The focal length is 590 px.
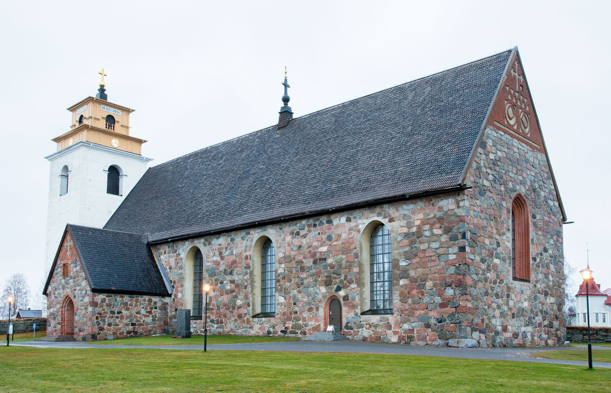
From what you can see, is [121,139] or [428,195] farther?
[121,139]

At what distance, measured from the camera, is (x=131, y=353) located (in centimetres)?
1682

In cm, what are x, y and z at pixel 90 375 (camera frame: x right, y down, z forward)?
(-410, 342, 1137)

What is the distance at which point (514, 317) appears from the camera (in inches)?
817

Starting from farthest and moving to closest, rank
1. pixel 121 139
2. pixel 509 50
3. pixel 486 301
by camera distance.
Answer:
pixel 121 139 → pixel 509 50 → pixel 486 301

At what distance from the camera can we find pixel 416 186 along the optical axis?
20.1 metres

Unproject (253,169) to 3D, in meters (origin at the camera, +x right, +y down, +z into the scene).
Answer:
(-2.56, -1.35, 29.43)

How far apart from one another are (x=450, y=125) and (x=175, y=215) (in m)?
15.5

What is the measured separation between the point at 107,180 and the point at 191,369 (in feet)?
95.2

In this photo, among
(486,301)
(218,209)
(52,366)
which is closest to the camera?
(52,366)

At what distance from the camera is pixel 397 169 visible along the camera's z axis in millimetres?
21741

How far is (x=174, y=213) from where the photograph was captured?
3117cm

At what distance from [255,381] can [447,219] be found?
427 inches

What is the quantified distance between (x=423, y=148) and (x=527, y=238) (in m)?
5.31

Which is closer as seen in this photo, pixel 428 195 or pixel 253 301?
pixel 428 195

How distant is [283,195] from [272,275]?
136 inches

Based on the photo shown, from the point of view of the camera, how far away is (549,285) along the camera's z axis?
923 inches

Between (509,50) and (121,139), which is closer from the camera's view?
(509,50)

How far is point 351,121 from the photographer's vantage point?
26.9 metres

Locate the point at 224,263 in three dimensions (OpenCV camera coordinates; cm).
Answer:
(-364, 299, 2676)

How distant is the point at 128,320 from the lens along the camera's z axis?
2718 cm

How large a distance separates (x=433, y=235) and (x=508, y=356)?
5.12m

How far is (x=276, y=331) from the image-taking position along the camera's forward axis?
78.8ft
